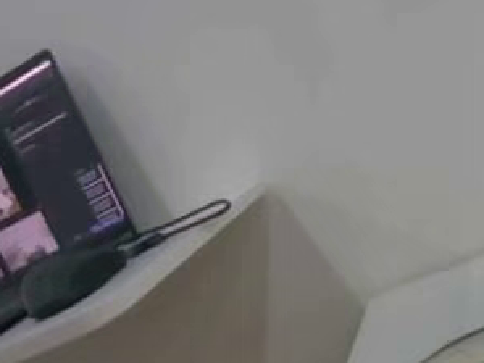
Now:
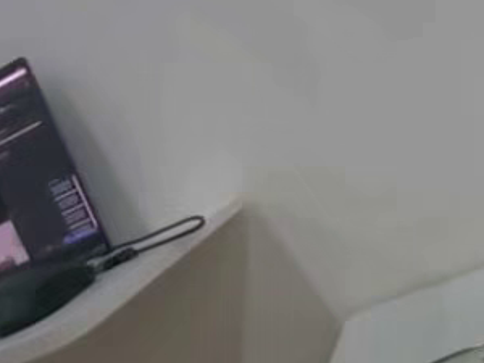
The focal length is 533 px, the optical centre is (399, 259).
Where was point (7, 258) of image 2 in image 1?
[37, 248]
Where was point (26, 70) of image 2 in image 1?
[50, 62]
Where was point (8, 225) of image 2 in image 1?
[38, 215]
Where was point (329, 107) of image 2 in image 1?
[348, 89]
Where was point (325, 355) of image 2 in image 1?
[350, 336]
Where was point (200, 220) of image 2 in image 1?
[226, 203]
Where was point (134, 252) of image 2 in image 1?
[162, 237]
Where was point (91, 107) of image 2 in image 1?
[113, 97]
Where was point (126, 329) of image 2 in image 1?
[153, 316]
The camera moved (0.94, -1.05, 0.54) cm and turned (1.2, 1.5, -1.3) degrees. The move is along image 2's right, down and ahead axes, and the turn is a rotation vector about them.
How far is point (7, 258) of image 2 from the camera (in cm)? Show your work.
Same point in image 1: (37, 248)
Lens distortion: too large to triangulate
Depth by eye ≈ 69.5 cm
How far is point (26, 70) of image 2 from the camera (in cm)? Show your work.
Same point in image 1: (50, 62)
Lens distortion: too large to triangulate
Depth by eye ≈ 63.2 cm
